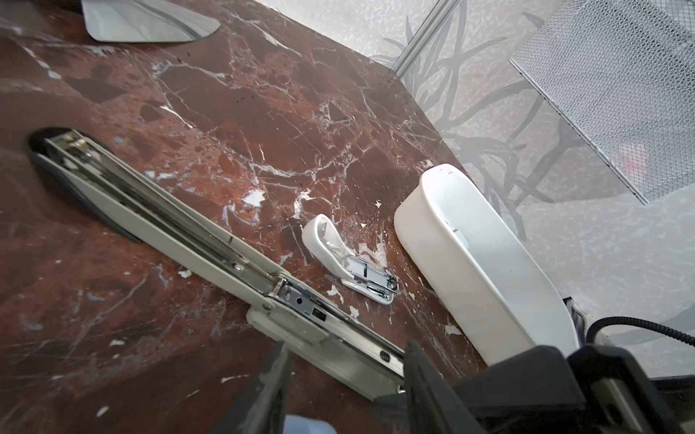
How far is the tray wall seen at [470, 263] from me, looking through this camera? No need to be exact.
~23 cm.
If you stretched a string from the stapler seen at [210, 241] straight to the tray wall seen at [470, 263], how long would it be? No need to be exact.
~22 cm.
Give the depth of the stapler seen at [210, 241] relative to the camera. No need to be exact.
~15 cm.
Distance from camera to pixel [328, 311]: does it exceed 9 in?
No.
